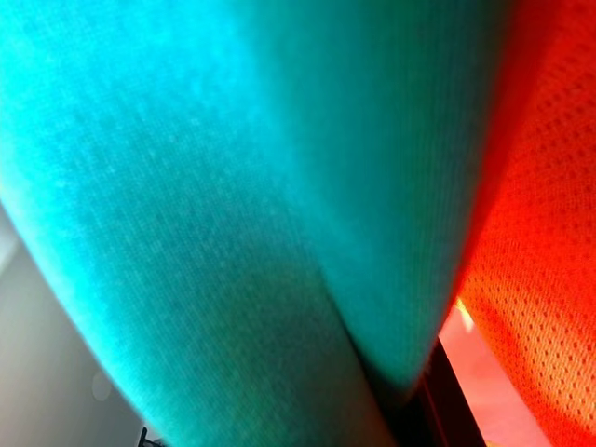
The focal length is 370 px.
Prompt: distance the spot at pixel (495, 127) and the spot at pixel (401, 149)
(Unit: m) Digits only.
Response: 0.017

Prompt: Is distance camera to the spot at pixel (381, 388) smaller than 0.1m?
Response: yes

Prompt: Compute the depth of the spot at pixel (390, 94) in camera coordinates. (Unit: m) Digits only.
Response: 0.052

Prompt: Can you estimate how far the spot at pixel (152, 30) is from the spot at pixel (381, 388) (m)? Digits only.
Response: 0.064

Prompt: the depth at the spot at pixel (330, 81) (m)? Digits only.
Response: 0.052

